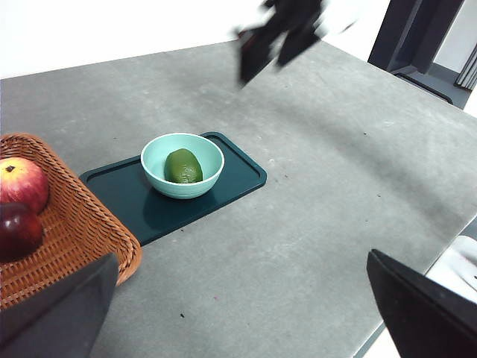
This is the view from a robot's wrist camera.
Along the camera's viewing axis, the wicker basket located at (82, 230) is 420 millimetres out.
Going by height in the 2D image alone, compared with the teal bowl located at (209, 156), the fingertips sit lower.
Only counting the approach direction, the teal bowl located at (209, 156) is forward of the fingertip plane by 418 millimetres.
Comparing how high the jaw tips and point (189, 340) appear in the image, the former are higher.
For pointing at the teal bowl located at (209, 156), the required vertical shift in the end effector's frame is down.
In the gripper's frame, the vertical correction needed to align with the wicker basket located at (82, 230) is 135 millimetres down.
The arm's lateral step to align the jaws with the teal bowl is 56 millimetres to the left.
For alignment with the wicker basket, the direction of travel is left.
